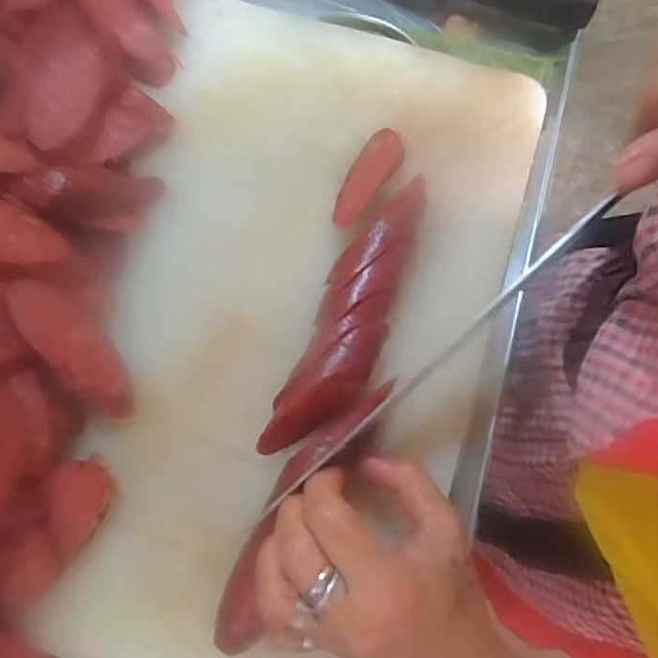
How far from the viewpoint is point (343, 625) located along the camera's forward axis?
24.9cm

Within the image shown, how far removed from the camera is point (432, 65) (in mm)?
409

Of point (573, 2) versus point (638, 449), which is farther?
point (573, 2)

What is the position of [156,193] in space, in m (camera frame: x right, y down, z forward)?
(-0.116, -0.091, 0.364)

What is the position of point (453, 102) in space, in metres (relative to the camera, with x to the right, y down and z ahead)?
(0.089, -0.163, 0.403)

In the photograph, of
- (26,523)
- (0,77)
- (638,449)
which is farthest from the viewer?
(0,77)

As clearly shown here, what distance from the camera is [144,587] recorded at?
31.3 centimetres

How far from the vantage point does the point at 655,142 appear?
10.76 inches

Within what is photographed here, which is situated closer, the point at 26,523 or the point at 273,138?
the point at 26,523

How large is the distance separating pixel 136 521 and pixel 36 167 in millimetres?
220

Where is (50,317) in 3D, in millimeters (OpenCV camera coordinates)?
(-161, -7, 314)

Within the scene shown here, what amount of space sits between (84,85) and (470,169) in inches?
10.39

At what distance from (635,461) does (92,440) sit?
0.884 ft

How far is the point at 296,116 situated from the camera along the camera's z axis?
0.39m

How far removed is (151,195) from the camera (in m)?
0.36

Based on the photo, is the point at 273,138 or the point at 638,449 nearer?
the point at 638,449

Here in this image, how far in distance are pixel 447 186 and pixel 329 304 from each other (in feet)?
0.42

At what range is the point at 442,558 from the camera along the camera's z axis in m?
0.27

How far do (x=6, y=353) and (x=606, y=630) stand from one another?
1.270ft

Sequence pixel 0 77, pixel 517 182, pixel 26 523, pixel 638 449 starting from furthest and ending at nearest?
pixel 517 182, pixel 0 77, pixel 26 523, pixel 638 449

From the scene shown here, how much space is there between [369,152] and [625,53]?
1.61 meters

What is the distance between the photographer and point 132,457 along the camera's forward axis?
0.33 m

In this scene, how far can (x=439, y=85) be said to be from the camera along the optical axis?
405 mm
